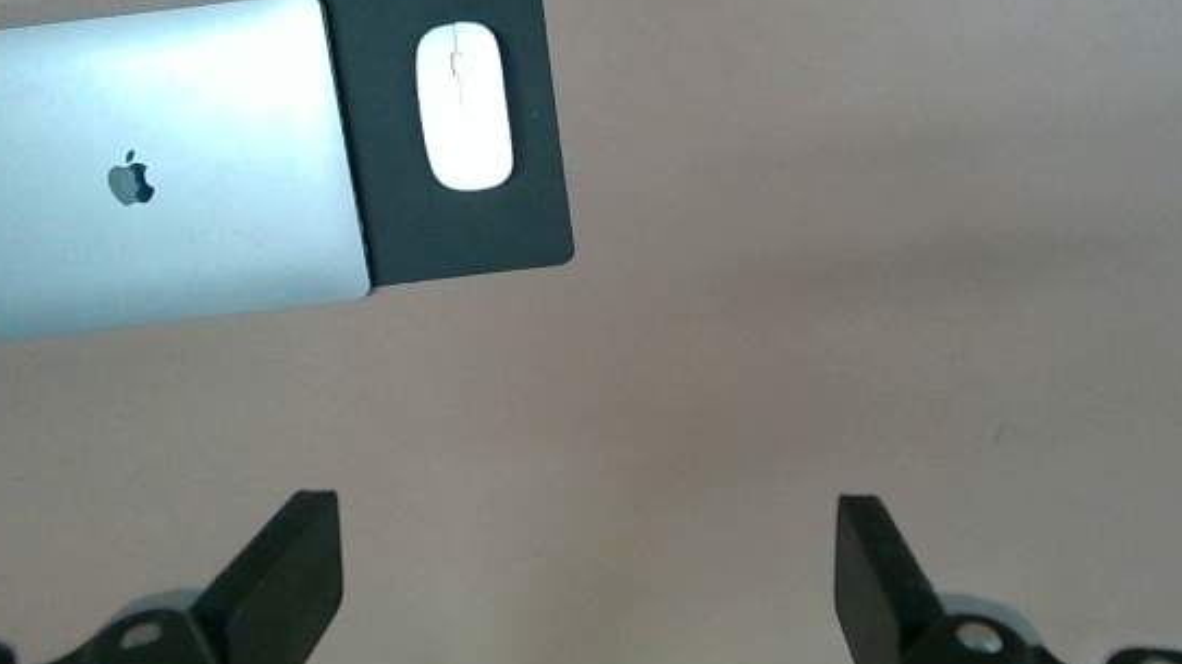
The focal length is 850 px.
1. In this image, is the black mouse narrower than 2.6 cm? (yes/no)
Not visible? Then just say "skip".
skip
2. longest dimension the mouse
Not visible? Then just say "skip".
At its longest, the mouse measures roughly 11.3 cm.
